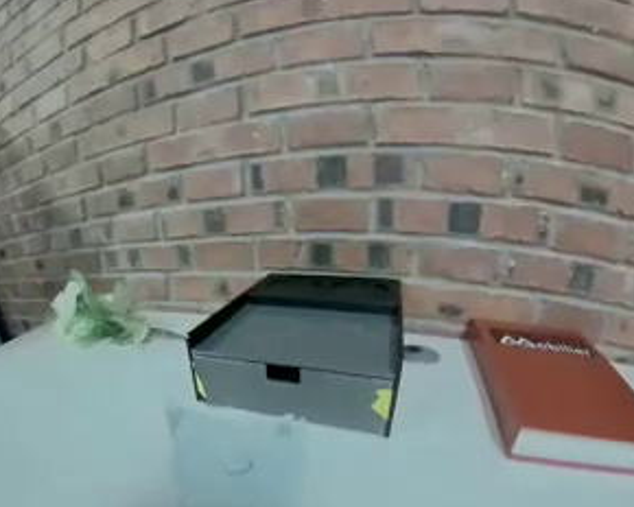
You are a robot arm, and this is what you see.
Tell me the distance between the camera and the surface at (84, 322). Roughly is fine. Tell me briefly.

Close to 42 centimeters.

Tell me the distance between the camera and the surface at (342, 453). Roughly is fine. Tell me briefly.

Close to 25 centimeters.

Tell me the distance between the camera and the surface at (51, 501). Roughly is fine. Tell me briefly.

Close to 16 centimeters.

